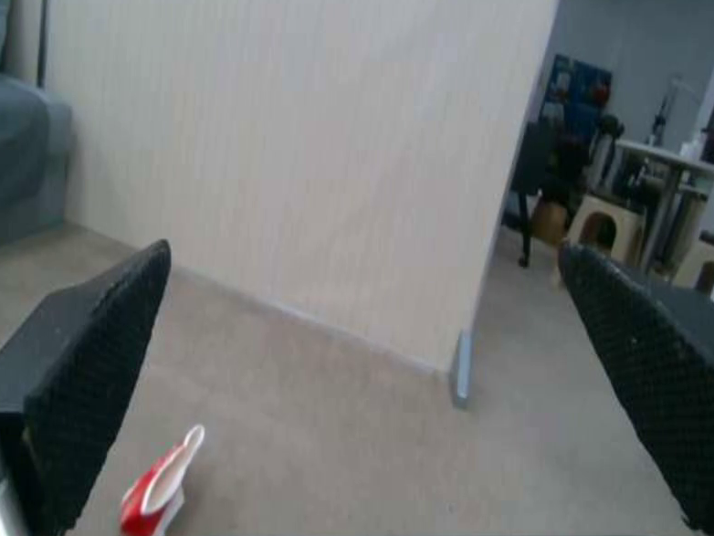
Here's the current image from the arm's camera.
Input: Tell me the distance from the viewpoint to the point at (589, 104). Report lengths in feet.
Output: The depth is 19.3 ft.
Input: Work out whether the point at (649, 103) or the point at (468, 283) is the more distant one.
Output: I think the point at (649, 103).
Input: the depth at the point at (195, 299)? Report lengths in feet.
Output: The depth is 3.9 ft.
Input: Which is the more faraway one, the point at (668, 60) or the point at (349, 426)?
Output: The point at (668, 60) is the farther one.
Input: How far is it from the point at (195, 299) over to the point at (571, 19)? Report lengths in feet.
Output: Around 19.8 ft, point to point.
Input: Report the depth value at the point at (571, 19). Report lengths in feet.
Output: Roughly 18.8 ft from the viewpoint.
